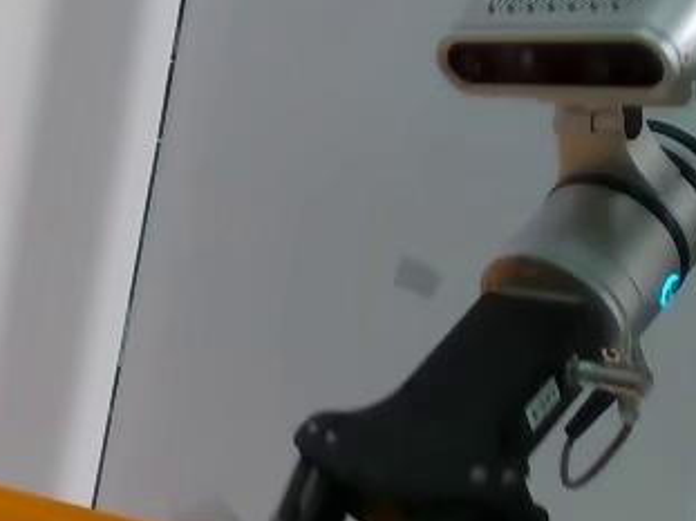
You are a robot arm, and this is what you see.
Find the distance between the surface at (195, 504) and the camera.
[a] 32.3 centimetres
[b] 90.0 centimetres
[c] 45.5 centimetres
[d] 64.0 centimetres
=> [b]
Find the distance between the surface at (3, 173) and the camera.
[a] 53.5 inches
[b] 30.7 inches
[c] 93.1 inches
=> [b]
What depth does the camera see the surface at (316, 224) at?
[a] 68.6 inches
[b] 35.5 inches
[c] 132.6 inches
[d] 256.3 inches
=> [b]
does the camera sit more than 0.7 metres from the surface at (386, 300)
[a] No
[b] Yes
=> [b]
